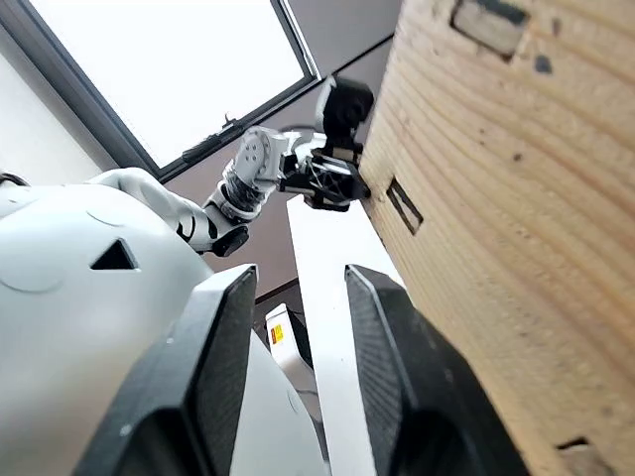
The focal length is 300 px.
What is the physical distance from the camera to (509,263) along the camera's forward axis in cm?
10.0

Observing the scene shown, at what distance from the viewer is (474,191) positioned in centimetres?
11.4

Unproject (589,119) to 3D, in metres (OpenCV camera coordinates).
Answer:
(0.066, -0.032, 0.071)

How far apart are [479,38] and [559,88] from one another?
41 millimetres

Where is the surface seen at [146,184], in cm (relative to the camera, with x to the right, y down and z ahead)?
(-17.7, -7.5, 32.2)

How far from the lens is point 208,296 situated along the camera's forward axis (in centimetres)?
7.6

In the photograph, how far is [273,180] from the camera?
0.407m

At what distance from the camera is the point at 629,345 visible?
2.67 inches

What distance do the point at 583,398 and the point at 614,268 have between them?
0.119 ft

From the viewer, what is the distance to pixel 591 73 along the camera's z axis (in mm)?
70

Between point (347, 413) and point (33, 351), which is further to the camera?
point (347, 413)

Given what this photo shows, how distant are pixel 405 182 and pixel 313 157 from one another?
0.119m

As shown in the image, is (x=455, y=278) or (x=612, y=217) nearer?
(x=612, y=217)

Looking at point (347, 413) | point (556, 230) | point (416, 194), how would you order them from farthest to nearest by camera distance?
point (347, 413) > point (416, 194) > point (556, 230)

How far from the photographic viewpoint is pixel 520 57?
88 millimetres

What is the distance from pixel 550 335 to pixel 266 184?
37.2 cm

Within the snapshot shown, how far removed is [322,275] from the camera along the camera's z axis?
1.832ft

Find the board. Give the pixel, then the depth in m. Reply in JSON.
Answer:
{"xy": [516, 198], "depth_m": 0.095}
